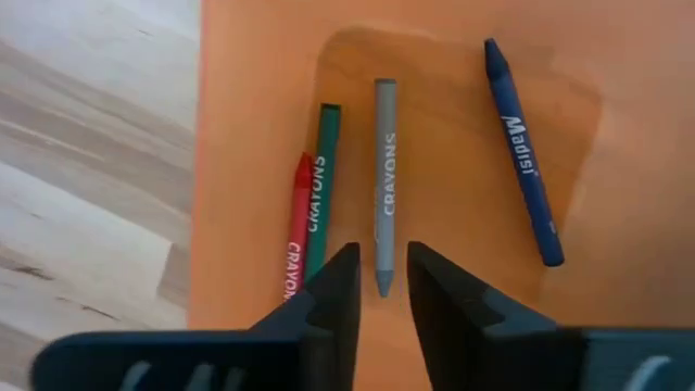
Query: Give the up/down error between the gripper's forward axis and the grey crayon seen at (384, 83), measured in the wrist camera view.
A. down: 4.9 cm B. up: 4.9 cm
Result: B
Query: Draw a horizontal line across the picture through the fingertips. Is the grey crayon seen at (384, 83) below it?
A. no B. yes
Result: A
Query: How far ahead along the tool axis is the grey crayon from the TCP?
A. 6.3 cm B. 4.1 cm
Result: B
